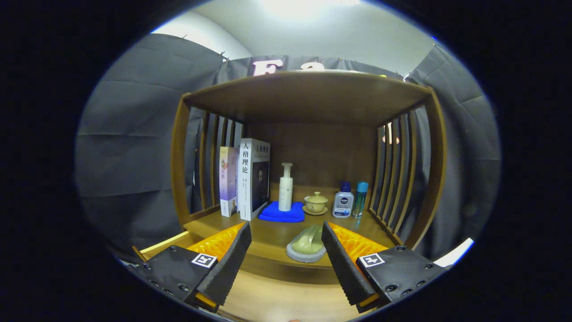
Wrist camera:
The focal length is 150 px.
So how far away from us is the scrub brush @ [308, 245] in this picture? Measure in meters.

Around 0.235 meters.

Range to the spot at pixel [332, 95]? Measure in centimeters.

Somewhere near 27.7 centimeters.

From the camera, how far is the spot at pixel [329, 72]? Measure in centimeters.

19.3 centimeters, roughly.

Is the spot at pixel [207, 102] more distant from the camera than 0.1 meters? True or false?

true

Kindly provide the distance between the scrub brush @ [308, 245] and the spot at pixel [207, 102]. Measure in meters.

0.452 meters

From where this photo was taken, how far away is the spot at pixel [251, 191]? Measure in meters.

Its depth is about 0.403 meters.

